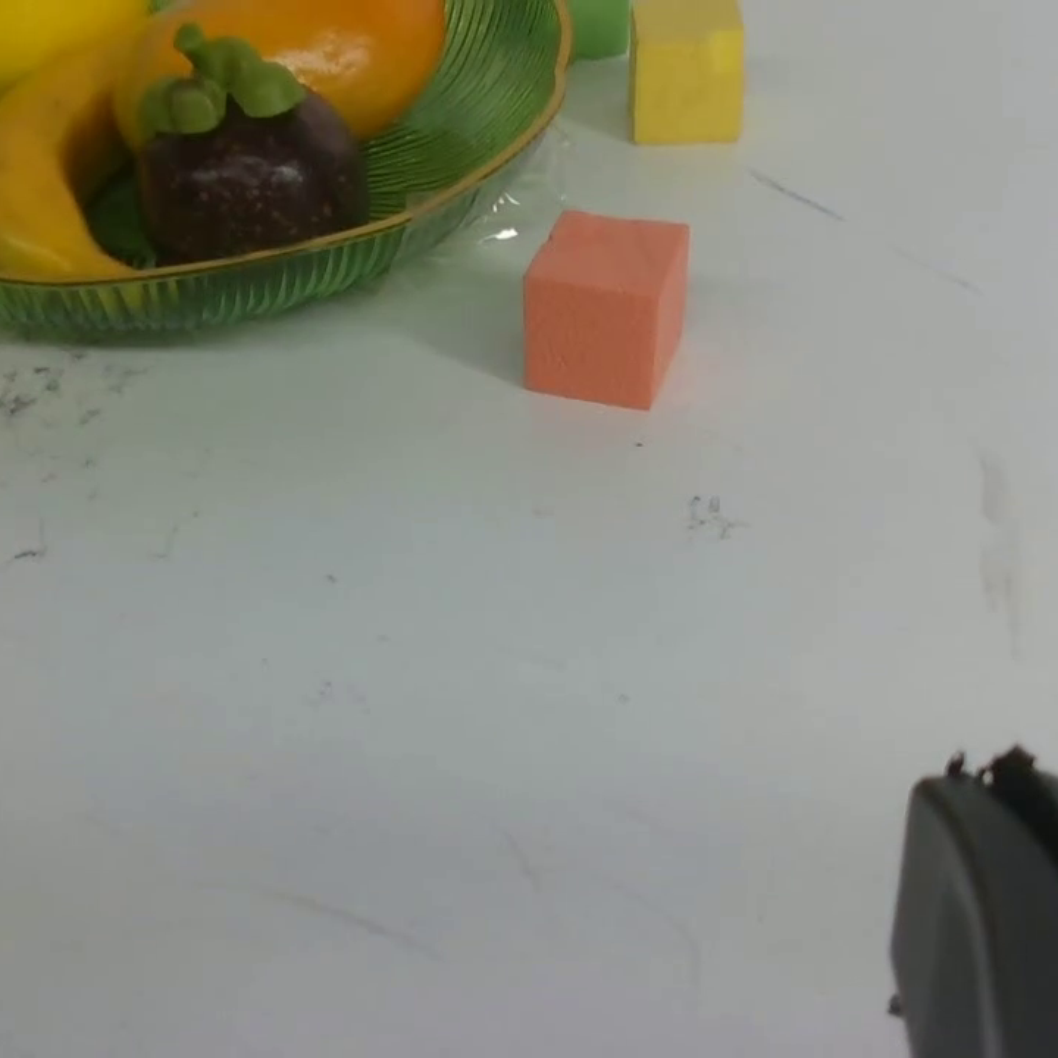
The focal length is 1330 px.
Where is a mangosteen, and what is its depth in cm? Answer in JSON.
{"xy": [252, 159], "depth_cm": 34.4}
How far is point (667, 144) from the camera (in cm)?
45.0
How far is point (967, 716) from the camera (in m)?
0.269
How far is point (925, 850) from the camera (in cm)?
9.9
